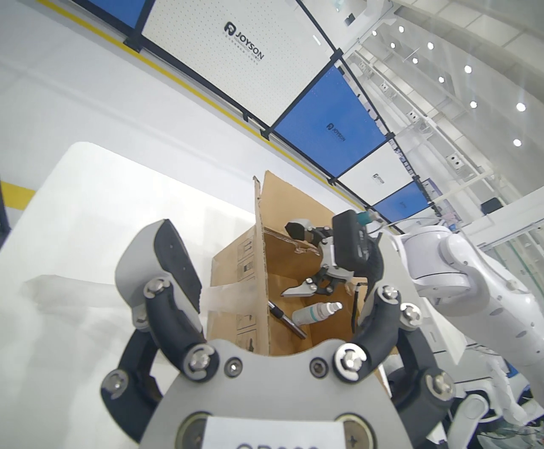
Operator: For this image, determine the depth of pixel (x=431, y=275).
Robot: About 0.278 metres from the camera.
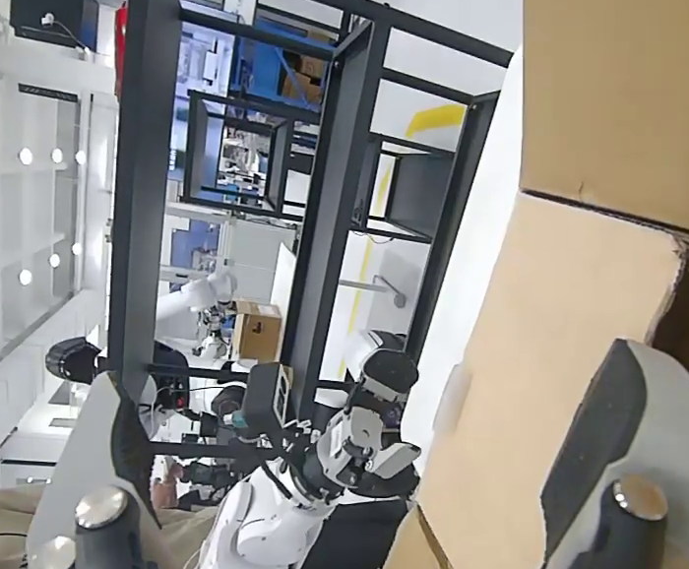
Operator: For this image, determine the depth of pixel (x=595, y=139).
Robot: About 0.190 metres from the camera.
